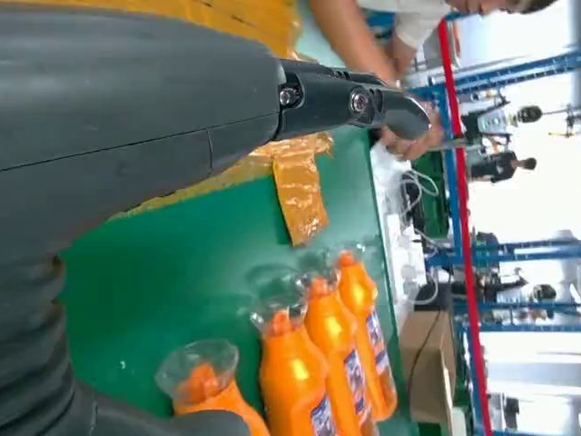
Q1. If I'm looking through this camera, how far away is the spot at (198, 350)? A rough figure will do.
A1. roughly 324 millimetres

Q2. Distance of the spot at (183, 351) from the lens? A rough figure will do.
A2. roughly 326 millimetres

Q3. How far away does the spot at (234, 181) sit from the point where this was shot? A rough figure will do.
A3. roughly 430 millimetres

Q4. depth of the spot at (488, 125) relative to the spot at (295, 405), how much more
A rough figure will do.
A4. roughly 3392 millimetres

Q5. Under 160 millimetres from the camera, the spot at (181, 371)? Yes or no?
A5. no

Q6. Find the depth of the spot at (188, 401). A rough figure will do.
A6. roughly 297 millimetres

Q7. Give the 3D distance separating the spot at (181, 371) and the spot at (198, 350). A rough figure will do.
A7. roughly 22 millimetres

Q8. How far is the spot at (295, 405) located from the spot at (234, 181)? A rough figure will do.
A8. roughly 240 millimetres

